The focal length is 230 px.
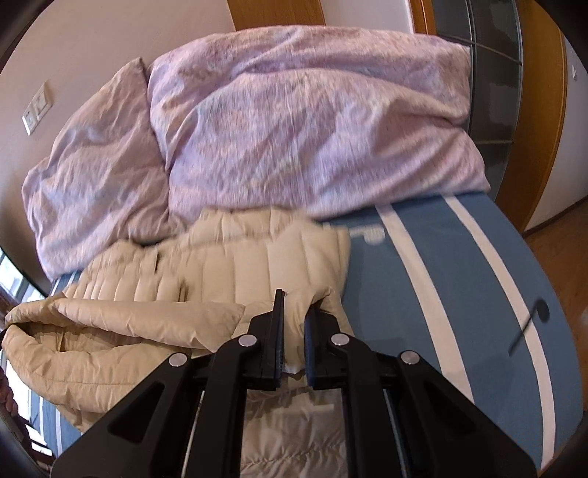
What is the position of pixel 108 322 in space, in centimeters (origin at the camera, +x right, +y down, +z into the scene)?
(-17.4, 7.9, 14.9)

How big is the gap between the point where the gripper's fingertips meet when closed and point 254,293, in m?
0.113

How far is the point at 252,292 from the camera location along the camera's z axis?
23.4cm

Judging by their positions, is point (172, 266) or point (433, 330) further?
point (172, 266)

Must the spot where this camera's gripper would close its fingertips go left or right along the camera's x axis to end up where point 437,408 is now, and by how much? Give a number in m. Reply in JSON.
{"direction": "right", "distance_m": 0.045}

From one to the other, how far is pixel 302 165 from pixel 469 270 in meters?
0.268

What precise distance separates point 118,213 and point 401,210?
1.689 ft

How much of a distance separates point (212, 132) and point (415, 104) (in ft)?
0.932

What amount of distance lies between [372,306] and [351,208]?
0.479 ft

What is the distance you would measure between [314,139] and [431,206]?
217 mm

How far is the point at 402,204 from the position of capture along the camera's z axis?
1.095 feet

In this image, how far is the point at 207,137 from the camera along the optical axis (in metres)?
0.282

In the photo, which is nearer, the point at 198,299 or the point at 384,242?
the point at 198,299

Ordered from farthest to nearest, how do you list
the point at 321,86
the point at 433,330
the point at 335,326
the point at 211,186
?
the point at 211,186 > the point at 321,86 > the point at 433,330 > the point at 335,326

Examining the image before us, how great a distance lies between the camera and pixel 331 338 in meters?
0.077

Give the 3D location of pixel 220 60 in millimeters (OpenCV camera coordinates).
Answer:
(-101, -247, 230)

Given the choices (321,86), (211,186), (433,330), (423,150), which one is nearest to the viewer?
(433,330)

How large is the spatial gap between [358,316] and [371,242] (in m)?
0.108

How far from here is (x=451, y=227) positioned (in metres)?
0.280

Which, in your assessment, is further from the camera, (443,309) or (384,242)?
(384,242)

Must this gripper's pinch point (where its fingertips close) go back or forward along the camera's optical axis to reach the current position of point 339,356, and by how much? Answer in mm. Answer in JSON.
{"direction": "back", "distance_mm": 57}

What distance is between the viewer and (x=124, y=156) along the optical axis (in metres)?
0.306

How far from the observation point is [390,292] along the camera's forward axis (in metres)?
0.239

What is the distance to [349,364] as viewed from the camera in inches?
2.51

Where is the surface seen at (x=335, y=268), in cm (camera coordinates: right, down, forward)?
(4.4, 3.0, 23.2)

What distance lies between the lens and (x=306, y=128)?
0.262 metres

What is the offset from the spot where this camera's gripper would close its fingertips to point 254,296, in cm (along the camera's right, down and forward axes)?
(-4.1, 2.3, 10.0)
